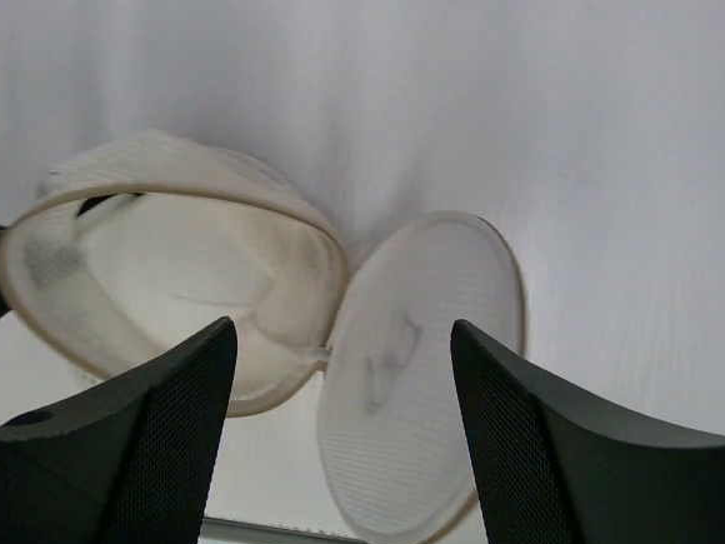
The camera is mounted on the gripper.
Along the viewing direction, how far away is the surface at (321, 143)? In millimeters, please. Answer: Roughly 306 mm.
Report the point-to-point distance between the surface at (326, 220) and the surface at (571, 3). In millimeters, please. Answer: The distance is about 195 mm.
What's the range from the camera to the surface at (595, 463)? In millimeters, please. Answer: The camera is 63 mm from the surface at (595, 463).
